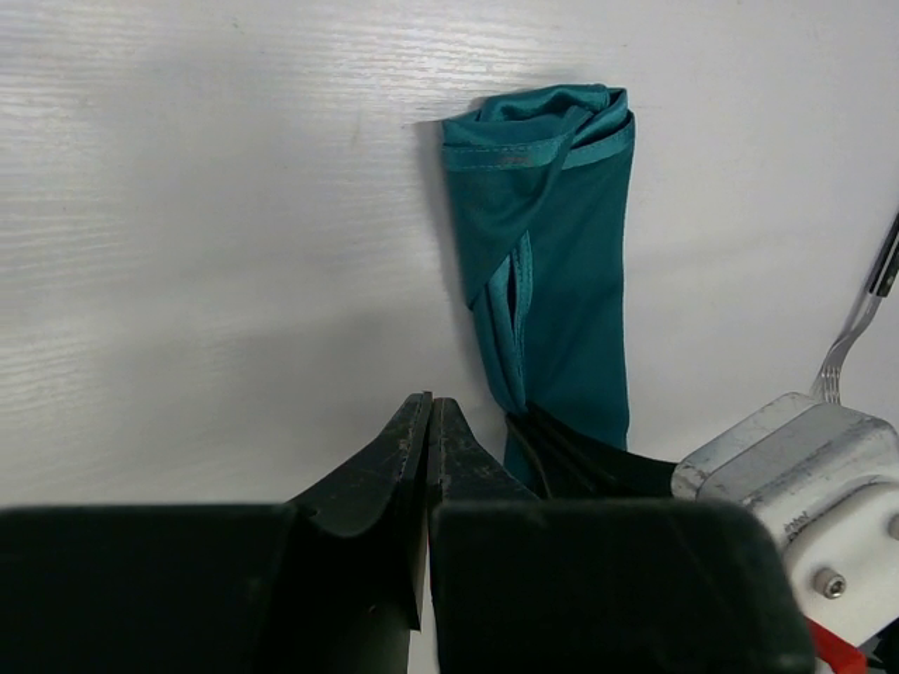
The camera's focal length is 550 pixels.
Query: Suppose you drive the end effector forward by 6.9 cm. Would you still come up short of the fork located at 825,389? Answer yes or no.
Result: Yes
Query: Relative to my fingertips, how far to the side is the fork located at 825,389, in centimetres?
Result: 28.8 cm to the right to line up with the fork located at 825,389.
